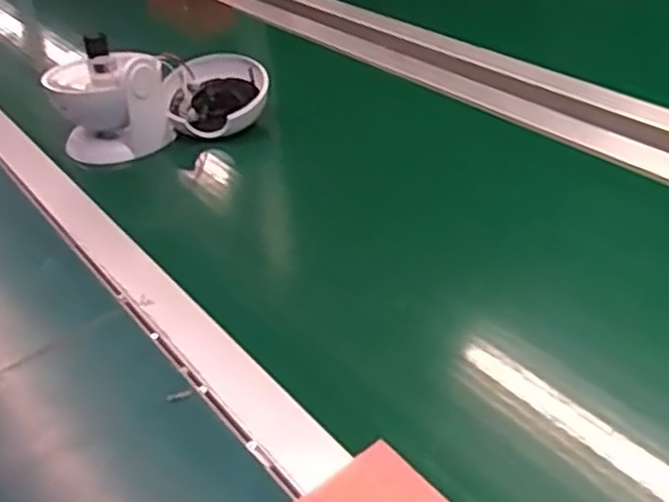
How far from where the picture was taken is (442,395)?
113.7 centimetres

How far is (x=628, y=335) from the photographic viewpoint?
1237 mm

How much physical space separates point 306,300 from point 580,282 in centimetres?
47.3

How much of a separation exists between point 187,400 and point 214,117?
0.391 metres

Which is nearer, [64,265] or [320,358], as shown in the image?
[64,265]

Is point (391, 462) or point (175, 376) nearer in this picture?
point (391, 462)

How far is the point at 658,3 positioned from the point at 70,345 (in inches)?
53.81

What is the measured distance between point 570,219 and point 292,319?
506 millimetres

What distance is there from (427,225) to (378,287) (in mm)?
126

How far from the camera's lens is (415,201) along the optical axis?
114.9 cm

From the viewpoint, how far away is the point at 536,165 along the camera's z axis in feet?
3.970

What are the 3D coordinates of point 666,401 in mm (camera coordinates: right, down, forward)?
(553, 251, 1268)

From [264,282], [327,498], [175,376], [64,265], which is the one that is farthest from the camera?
[264,282]

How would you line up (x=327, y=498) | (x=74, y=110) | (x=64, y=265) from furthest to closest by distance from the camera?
(x=74, y=110)
(x=64, y=265)
(x=327, y=498)

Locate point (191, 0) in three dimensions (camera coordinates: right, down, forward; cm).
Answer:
(-21.5, -37.6, 114.5)

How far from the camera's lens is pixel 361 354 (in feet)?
3.509

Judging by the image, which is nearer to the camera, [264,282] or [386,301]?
[264,282]

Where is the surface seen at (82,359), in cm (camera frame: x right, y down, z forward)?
(-17.8, 7.7, 53.9)

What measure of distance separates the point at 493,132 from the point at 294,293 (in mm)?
405

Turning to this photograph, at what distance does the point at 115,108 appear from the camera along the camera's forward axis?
2.692 ft

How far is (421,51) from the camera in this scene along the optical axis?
0.973 meters

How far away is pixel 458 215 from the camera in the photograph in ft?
3.857

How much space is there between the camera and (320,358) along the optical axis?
102.8 cm
